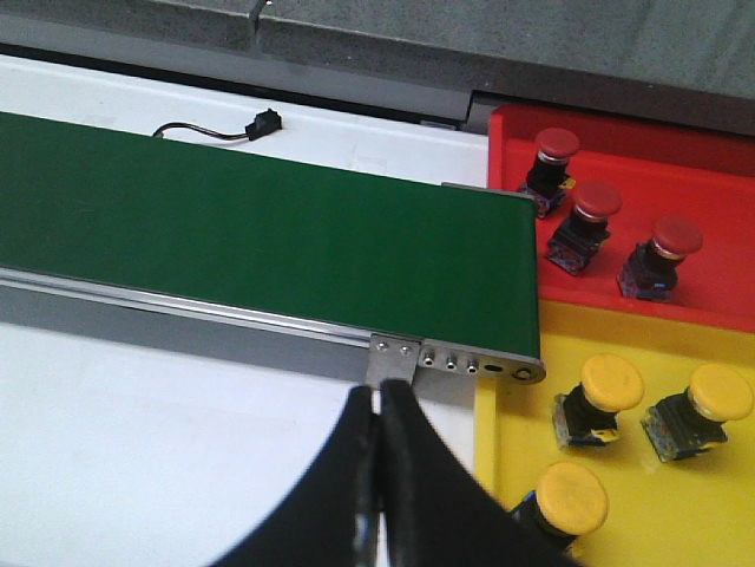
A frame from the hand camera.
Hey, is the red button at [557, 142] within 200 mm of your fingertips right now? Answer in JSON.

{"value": false}

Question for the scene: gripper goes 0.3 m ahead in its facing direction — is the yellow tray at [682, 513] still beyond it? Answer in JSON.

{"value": false}

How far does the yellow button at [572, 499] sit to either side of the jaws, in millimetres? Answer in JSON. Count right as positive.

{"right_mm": 101}

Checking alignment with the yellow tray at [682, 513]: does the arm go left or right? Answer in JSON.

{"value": "right"}

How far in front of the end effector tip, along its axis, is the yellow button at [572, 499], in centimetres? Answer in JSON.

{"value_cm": 14.9}

